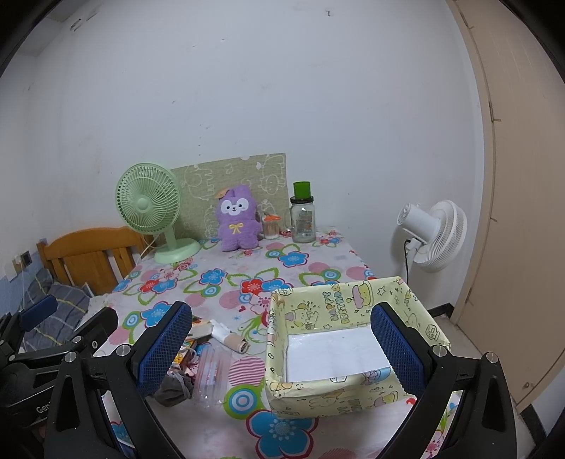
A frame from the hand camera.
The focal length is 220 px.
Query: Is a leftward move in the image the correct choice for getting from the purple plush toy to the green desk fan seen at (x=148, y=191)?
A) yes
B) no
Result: A)
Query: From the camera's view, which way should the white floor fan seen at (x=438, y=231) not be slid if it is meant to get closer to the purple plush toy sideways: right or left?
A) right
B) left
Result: A)
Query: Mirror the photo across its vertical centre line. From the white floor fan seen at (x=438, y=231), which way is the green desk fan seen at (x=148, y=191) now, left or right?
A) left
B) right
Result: B)
